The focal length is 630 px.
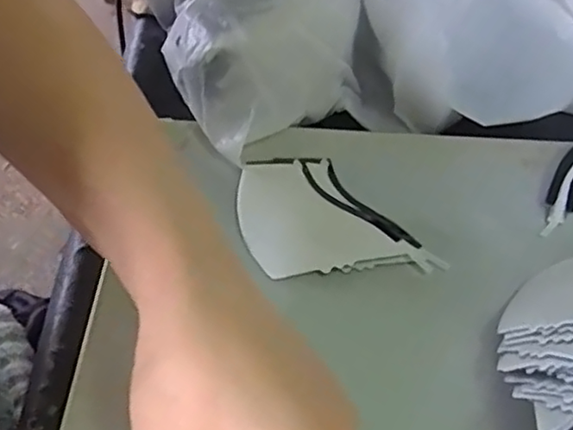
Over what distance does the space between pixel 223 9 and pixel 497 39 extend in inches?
5.86

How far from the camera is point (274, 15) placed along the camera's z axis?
34.9cm

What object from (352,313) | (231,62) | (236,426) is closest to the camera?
(236,426)

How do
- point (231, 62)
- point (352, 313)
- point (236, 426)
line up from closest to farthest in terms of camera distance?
point (236, 426)
point (352, 313)
point (231, 62)

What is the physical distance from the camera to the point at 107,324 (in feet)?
0.95

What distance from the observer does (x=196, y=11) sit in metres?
0.36

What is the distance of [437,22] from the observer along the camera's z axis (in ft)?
1.13

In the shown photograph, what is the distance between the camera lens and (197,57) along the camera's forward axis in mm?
349

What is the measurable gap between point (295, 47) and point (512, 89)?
0.13 metres

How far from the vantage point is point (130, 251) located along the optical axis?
21.4 centimetres

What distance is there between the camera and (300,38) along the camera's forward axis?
1.168 ft

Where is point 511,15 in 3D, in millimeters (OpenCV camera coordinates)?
(115, -101, 314)

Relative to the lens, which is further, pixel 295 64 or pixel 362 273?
pixel 295 64

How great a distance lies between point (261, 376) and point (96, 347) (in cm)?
11.9

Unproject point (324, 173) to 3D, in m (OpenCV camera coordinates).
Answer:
(0.022, -0.023, 0.347)

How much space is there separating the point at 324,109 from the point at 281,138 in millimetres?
43

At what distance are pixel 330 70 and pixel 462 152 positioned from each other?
0.09 meters

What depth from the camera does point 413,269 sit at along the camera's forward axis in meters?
0.31

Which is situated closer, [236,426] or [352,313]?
[236,426]

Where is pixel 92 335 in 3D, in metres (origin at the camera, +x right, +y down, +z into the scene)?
(-0.087, 0.055, 0.289)

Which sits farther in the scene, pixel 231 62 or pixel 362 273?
pixel 231 62

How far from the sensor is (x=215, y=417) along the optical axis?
18.8 centimetres

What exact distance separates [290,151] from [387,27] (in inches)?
3.83
